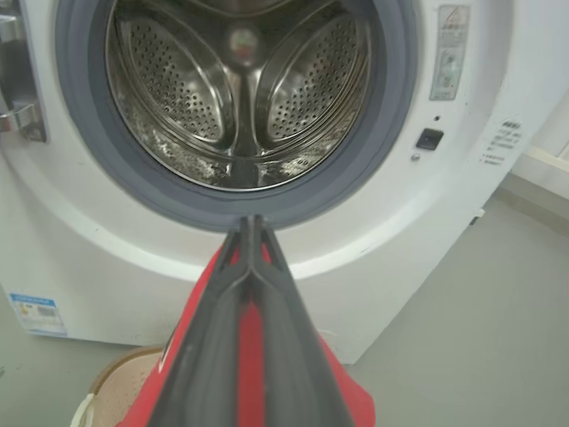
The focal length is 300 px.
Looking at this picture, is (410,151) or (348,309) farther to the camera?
(348,309)

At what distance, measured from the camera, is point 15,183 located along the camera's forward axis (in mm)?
297

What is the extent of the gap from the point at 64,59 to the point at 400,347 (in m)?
0.773

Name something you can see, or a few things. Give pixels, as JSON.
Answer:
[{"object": "red clothes", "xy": [250, 349]}]

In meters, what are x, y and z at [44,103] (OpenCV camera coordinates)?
(-0.240, -0.110, 0.271)

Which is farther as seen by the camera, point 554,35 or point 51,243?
point 51,243

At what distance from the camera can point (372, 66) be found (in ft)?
0.998

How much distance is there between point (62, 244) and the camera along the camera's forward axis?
35.3 centimetres

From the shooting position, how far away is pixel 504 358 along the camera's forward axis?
0.738 meters

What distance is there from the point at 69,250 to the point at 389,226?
40.9 cm

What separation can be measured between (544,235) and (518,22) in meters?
1.381

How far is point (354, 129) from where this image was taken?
0.352 meters

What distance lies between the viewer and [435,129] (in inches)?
12.70

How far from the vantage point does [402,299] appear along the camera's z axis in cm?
47.2

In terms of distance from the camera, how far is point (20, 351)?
0.471 meters

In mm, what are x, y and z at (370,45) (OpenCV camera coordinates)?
(83, -164, 293)

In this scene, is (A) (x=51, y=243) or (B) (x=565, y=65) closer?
(B) (x=565, y=65)

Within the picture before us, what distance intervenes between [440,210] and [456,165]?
5.7 centimetres
